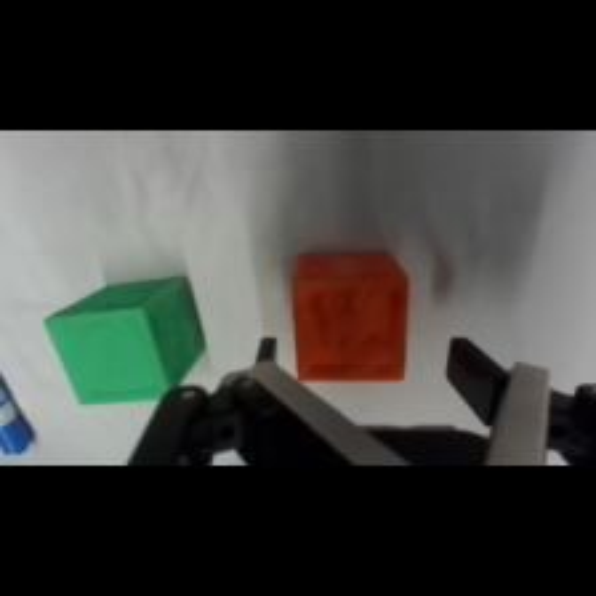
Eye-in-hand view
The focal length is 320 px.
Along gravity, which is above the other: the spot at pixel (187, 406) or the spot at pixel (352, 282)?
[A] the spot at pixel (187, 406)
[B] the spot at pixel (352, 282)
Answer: A
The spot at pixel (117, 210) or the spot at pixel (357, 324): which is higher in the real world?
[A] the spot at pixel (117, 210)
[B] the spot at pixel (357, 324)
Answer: B
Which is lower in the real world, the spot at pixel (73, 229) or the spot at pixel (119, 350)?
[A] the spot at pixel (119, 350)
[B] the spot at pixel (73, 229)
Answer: B
